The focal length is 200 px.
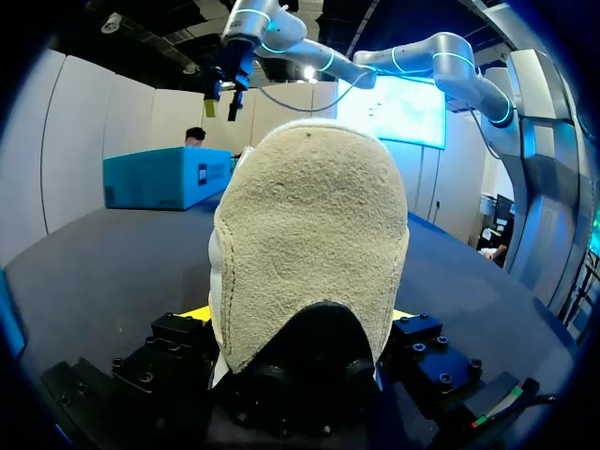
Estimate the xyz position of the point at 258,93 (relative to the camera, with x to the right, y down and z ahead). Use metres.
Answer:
(-0.512, -1.754, 2.077)

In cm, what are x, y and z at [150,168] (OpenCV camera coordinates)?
(-33.1, -13.8, 33.8)

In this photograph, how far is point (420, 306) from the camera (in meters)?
0.156

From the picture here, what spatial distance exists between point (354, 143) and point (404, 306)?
0.166 metres

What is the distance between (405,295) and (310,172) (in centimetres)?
18.2

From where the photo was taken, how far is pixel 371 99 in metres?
1.437

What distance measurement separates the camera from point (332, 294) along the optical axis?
0.051 metres

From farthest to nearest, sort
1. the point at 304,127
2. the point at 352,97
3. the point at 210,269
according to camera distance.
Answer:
the point at 352,97 → the point at 210,269 → the point at 304,127

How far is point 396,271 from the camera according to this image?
2.18 inches

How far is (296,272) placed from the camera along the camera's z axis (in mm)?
51

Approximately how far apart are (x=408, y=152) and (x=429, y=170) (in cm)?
38.6

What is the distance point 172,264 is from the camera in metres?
0.186

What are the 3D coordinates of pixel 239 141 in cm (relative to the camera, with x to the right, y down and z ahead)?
(-76.1, -115.1, 231.7)

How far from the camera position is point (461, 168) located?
1791 millimetres

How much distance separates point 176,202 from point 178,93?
8.565 ft

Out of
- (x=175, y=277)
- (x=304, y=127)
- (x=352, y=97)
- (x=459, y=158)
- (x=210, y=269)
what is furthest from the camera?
(x=459, y=158)

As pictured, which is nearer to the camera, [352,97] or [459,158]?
[352,97]

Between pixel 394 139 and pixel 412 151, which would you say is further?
pixel 412 151

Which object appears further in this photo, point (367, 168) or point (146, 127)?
point (146, 127)

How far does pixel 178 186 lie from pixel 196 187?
0.067 metres

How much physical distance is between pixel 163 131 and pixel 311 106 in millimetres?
1850

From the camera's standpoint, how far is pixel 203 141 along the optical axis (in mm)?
2385

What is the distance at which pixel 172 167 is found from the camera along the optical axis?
34.5 cm
